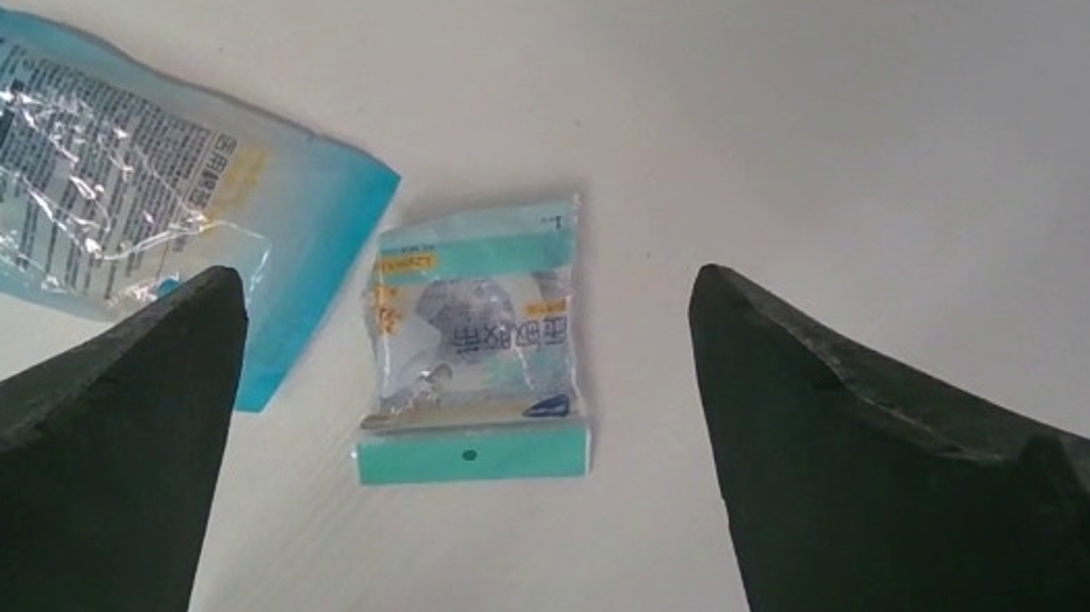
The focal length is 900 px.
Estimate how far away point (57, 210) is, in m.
0.272
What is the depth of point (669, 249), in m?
0.290
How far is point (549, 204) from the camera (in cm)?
28.1
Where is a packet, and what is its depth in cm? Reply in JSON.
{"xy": [7, 158], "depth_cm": 26.7}
